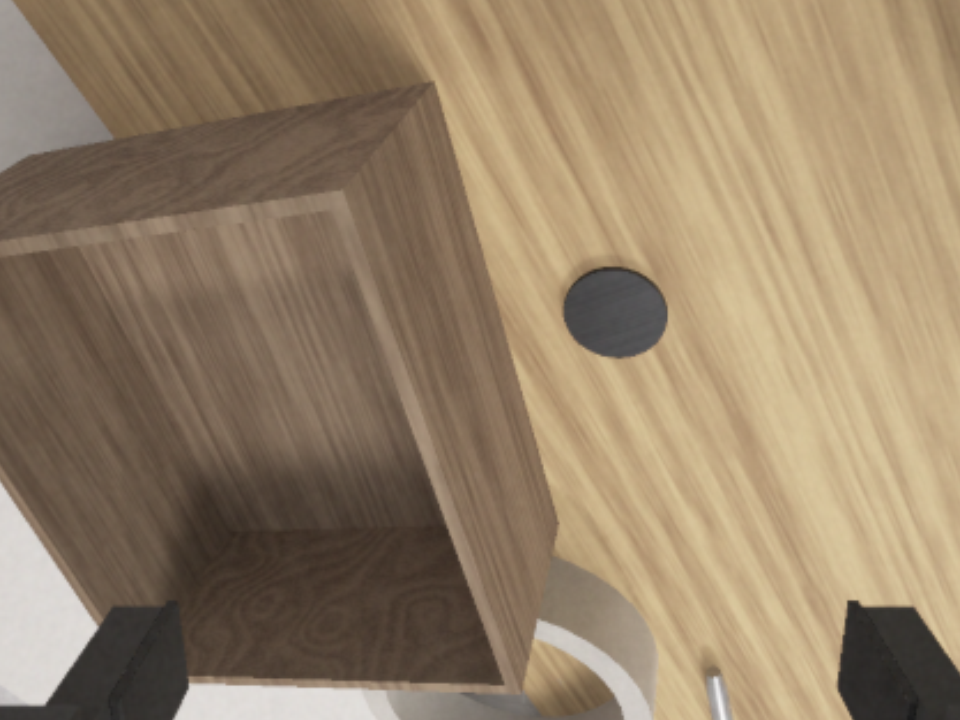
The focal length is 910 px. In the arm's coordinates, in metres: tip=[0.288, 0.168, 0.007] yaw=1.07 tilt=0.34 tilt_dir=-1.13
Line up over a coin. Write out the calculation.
Coin: pixel (615, 311)
Spot straight below the gripper: (598, 289)
Gap right in the image ≈ 0.004 m
Gap up in the image ≈ -0.006 m
Image right, in the arm's axes = (cos(yaw), sin(yaw)) = (cos(1.07), sin(1.07)) = (0.480, 0.877)
Image up, in the arm's axes = (-sin(yaw), cos(yaw)) = (-0.877, 0.480)
Move = gap right × image right + gap up × image up = 0.004 × (0.480, 0.877) + (-0.006) × (-0.877, 0.480) = (0.007, 0.001) m
New position = tip + move = (0.288, 0.168) + (0.007, 0.001) = (0.295, 0.169) m
Distance to move = √(0.007² + 0.001²) = 0.007 m
Already lined up (within 0.02 m)? 0.007 < 0.02, so yes
